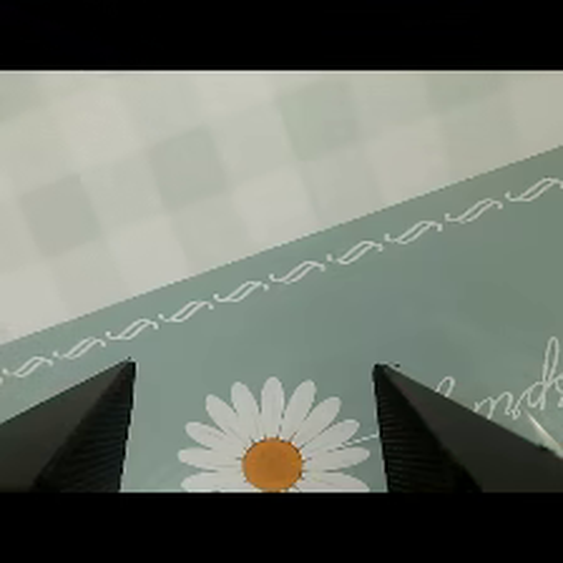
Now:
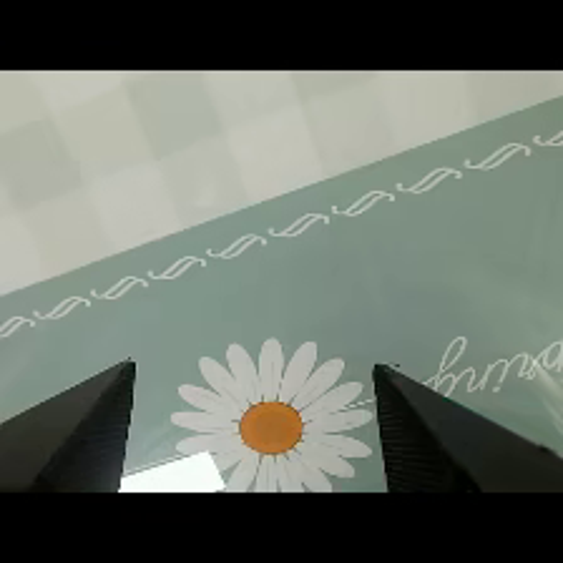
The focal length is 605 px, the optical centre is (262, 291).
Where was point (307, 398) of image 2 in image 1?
[307, 435]
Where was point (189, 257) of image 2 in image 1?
[197, 301]
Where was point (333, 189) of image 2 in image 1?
[327, 240]
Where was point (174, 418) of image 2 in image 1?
[181, 456]
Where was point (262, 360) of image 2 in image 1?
[264, 398]
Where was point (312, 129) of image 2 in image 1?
[308, 186]
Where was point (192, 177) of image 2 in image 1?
[201, 228]
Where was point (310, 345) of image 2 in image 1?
[309, 383]
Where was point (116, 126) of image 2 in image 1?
[135, 184]
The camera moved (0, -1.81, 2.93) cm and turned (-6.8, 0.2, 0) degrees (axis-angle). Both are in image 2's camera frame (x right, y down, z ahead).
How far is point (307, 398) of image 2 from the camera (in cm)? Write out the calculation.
Match in image 1: (307, 435)
Lens distortion: small
With the camera's turn undone = (307, 435) rotated by (6.8, -0.2, 0) degrees = (304, 361)
Disparity in y = 361 − 398 = -37 px
Pixels from centre = 361 − 291 = 70 px
Depth = (focal length × move down − pixels from centre × move ahead) ÷ disparity = (605 × (-1.81) − 70 × 2.93) ÷ (-37) = (-1095.05 − 205.1) ÷ (-37) = -1300.15 ÷ (-37) = 35.1 cm
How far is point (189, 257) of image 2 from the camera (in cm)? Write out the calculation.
Match in image 1: (197, 301)
Lens distortion: small
With the camera's turn undone = (197, 301) rotated by (6.8, -0.2, 0) degrees = (195, 229)
Disparity in y = 229 − 257 = -28 px
Pixels from centre = 229 − 291 = -62 px
Depth = (focal length × move down − pixels from centre × move ahead) ÷ disparity = (605 × (-1.81) − (-62) × 2.93) ÷ (-28) = (-1095.05 − (-181.66)) ÷ (-28) = -913.39 ÷ (-28) = 32.6 cm
